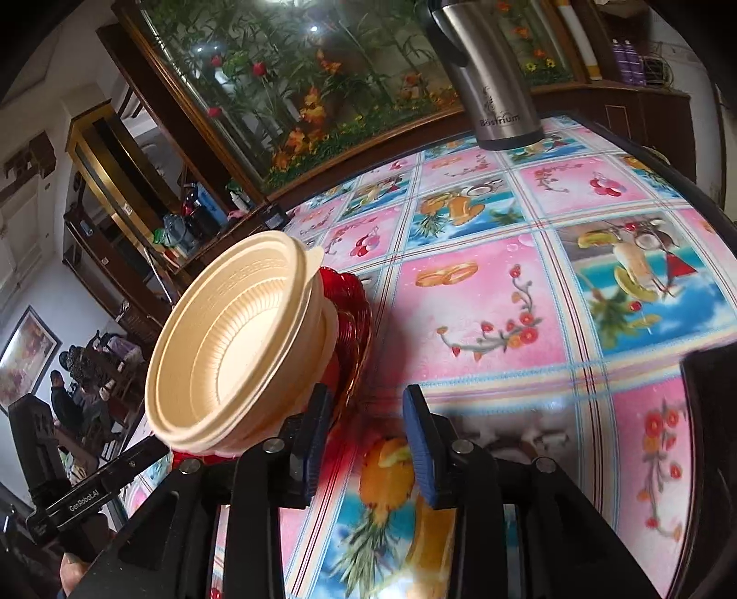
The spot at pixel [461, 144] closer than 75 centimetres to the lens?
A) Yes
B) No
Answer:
A
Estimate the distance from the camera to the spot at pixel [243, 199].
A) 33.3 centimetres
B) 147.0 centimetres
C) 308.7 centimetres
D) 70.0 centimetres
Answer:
B
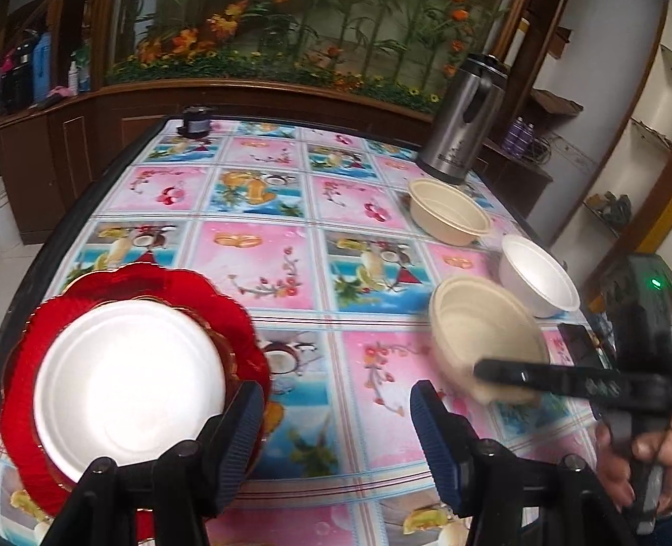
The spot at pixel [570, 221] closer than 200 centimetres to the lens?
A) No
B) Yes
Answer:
B
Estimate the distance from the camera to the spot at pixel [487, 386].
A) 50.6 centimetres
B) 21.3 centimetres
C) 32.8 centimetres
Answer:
B
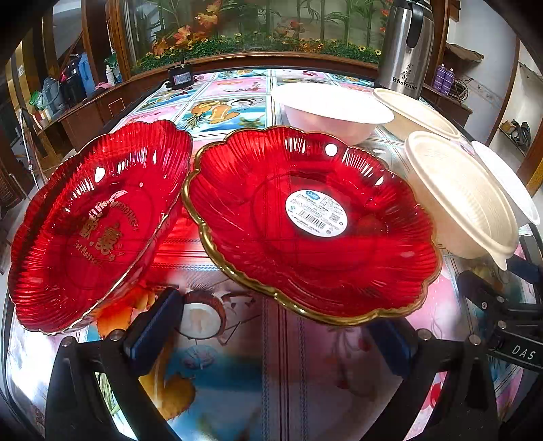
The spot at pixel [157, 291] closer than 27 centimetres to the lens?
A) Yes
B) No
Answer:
A
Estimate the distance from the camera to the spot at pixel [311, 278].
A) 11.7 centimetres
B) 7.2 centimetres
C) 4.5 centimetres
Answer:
A
